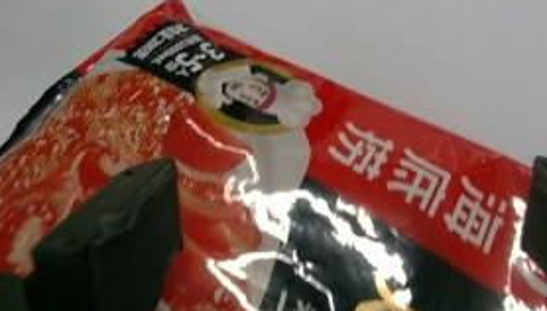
> What's the distance from my viewpoint to the packet at (313, 245)? Give it in m. Return JSON.
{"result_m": 0.12}
> What distance is there between point (479, 26) and the packet at (313, 245)? Give it in m. Return JSON.
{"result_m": 0.15}
> Say which is more distant from the camera: point (174, 26) or point (512, 20). Return JSON.
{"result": "point (512, 20)"}
> what depth is point (303, 252) at
Give it in m. Return JSON.
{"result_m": 0.12}
